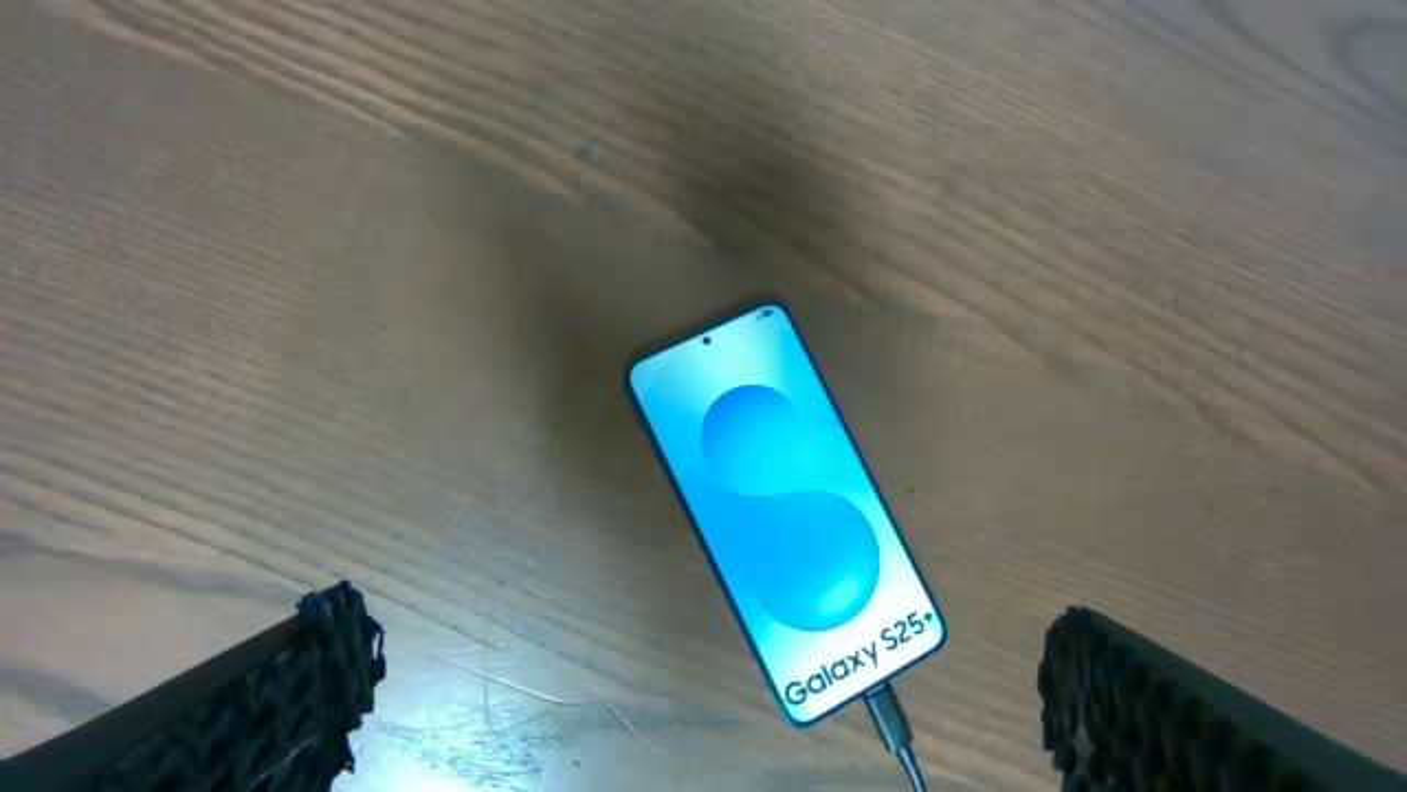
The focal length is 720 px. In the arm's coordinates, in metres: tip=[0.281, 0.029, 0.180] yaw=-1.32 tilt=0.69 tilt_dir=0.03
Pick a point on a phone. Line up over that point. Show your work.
Phone: pixel (832, 603)
Spot straight below the gripper: (617, 586)
Gap right in the picture ≈ 0.083 m
Gap up in the picture ≈ -0.006 m
Picture right, in the arm's axes = (cos(yaw), sin(yaw)) = (cos(-1.32), sin(-1.32)) = (0.248, -0.969)
Picture up, in the arm's axes = (-sin(yaw), cos(yaw)) = (0.969, 0.248)
Move = gap right × picture right + gap up × picture up = 0.083 × (0.248, -0.969) + (-0.006) × (0.969, 0.248) = (0.015, -0.082) m
Goal = tip + move = (0.281, 0.029) + (0.015, -0.082) = (0.296, -0.053) m
Length of the move = √(0.015² + (-0.082)²) = 0.083 m
Lined up already (within 0.02 m)? 0.083 ≥ 0.02, so no
